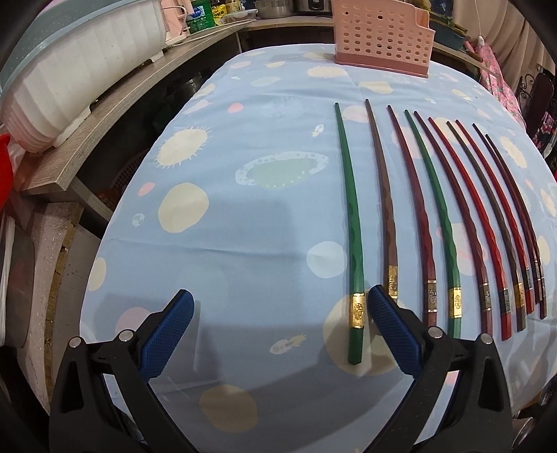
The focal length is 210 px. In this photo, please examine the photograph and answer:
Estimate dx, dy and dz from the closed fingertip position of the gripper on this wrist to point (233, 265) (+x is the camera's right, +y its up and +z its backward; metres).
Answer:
(-0.029, 0.010, -0.004)

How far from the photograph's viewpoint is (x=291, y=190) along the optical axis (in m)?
0.157

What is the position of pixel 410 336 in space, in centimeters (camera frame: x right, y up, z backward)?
(5.2, -4.3, -6.4)

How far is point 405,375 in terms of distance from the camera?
0.084 m

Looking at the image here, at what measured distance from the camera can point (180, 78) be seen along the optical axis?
50.7 cm

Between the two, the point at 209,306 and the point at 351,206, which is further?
the point at 351,206

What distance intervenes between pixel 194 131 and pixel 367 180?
19.4 cm

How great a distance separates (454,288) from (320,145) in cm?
15.6

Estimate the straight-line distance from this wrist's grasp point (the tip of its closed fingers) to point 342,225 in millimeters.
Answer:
55

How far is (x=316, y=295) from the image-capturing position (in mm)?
118

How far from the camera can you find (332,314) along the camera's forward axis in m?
0.111

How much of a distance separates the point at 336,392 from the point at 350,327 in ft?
0.129

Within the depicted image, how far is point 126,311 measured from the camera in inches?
4.84

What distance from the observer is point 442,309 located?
0.098 m

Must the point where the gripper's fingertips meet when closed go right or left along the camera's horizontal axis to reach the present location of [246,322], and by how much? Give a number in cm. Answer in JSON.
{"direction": "left", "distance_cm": 1.8}

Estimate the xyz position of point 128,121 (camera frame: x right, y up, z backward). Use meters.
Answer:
(-0.484, 0.337, -0.499)

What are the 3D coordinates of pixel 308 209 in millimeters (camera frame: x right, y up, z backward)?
(20, 11, -146)

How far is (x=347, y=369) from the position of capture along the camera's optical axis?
0.307ft

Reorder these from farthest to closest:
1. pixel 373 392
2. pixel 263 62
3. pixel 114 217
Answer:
pixel 263 62, pixel 114 217, pixel 373 392

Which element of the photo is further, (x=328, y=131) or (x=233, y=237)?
(x=328, y=131)

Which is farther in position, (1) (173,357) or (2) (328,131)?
(2) (328,131)

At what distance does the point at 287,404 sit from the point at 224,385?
38 mm

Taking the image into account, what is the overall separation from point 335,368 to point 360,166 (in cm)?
14.6

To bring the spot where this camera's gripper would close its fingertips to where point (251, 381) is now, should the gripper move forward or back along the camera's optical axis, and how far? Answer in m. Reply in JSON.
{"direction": "back", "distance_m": 0.034}

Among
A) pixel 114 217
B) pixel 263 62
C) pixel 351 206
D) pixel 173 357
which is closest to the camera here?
pixel 173 357

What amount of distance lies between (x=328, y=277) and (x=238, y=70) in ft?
1.240

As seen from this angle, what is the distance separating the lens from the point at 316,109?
0.208 metres
